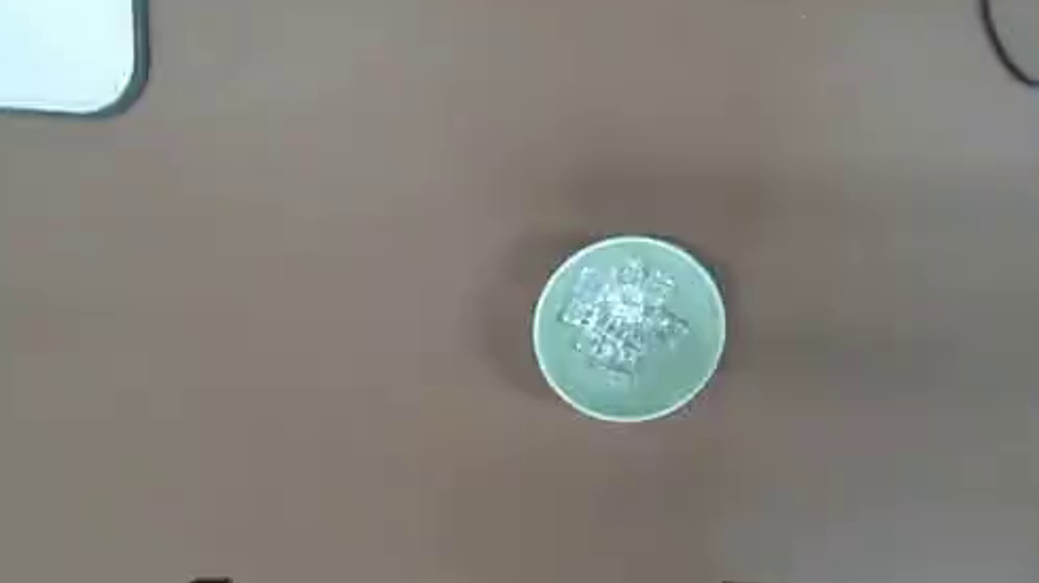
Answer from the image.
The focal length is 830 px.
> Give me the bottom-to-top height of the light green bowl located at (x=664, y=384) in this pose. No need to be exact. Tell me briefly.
In this pose, the height of the light green bowl located at (x=664, y=384) is 2 inches.
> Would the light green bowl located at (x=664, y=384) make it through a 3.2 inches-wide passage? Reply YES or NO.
NO.
